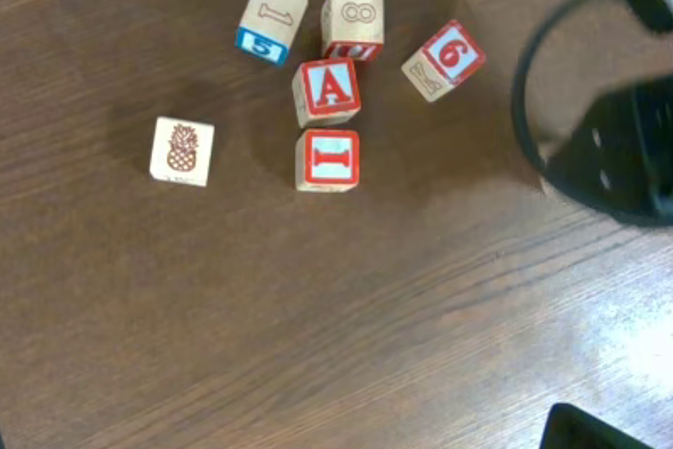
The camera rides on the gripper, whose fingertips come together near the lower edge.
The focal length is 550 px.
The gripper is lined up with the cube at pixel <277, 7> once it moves 0 mm right and 57 mm up.
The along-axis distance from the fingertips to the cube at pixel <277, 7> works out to 254 mm.
